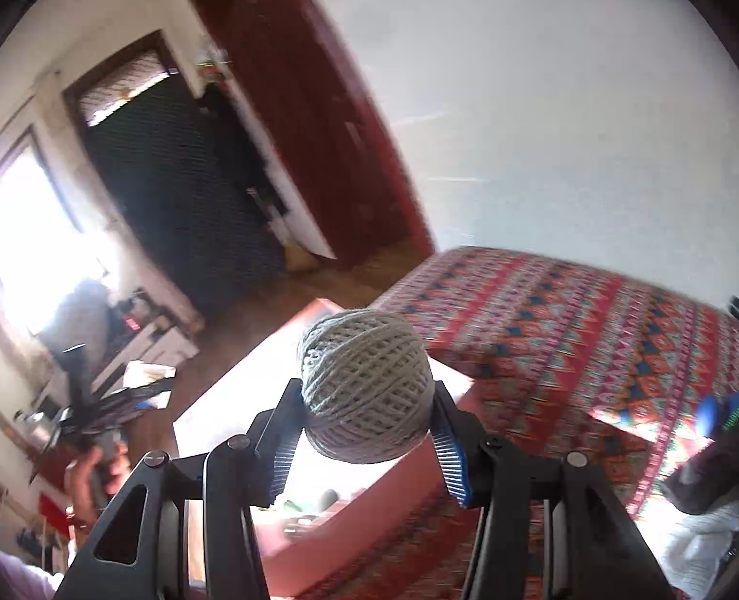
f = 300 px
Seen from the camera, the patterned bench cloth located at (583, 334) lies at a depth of 34 cm.
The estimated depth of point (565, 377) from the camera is 31 cm.
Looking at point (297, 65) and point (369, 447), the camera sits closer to point (369, 447).
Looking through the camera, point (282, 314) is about 181 cm away.
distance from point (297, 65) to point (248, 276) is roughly 161 cm
